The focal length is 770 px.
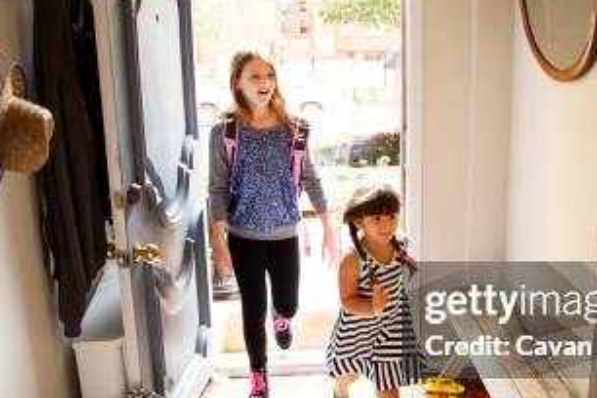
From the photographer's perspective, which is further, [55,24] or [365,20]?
[365,20]

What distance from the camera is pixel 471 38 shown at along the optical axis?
3.12 metres

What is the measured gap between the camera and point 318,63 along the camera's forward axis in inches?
250

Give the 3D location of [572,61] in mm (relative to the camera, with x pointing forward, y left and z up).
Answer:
(2420, -864, 434)

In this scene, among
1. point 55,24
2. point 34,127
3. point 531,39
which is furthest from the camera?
point 531,39

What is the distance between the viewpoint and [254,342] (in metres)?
3.05

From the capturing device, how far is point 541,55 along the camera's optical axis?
269 centimetres

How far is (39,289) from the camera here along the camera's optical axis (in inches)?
84.0

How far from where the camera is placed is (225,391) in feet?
10.7

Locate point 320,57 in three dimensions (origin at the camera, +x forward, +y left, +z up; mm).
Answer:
(6363, -185, 1177)

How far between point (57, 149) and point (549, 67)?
5.35 ft

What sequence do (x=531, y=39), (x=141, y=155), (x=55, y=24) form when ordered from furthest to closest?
(x=531, y=39) > (x=141, y=155) > (x=55, y=24)

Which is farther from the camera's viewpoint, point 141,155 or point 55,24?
point 141,155

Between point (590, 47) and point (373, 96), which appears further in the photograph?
point (373, 96)

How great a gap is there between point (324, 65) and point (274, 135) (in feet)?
12.2

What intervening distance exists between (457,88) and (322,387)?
4.51 ft

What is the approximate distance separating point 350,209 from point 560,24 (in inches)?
36.4

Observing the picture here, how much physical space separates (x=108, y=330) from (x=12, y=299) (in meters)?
0.52

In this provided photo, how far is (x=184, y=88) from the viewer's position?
9.74ft

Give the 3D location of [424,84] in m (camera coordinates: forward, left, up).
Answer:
(3.15, -0.52, 0.47)

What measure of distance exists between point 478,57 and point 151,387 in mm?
1811

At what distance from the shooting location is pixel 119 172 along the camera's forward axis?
215 centimetres

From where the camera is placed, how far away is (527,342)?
284 centimetres
